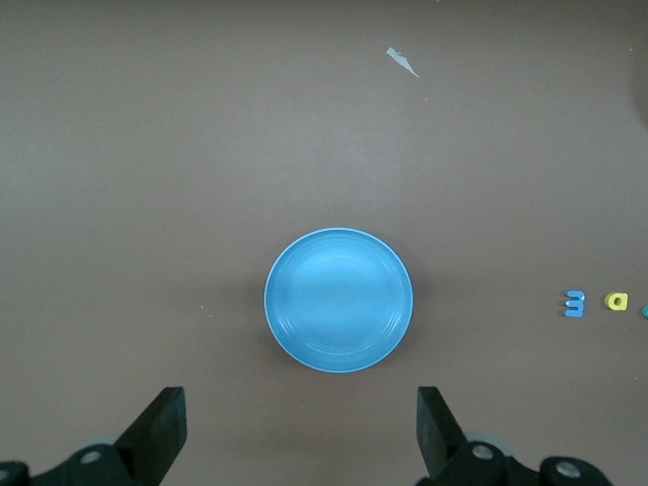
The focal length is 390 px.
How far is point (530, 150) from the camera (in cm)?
51.9
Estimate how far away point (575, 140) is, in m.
0.516
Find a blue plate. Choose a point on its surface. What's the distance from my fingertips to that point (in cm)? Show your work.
Where the fingertips would meet: pixel (302, 395), depth ≈ 16.4 cm
Blue plate: pixel (338, 288), depth ≈ 53.9 cm
Ahead = object depth - fingertip depth = 53.9 - 16.4 = 37.5 cm
Right of the fingertips ≈ 2.6 cm
Down from the fingertips ≈ -0.7 cm
Total distance = √(ahead² + right² + down²) = √(37.5² + 2.6² + (-0.7)²) = 37.6 cm
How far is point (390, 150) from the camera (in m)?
0.524
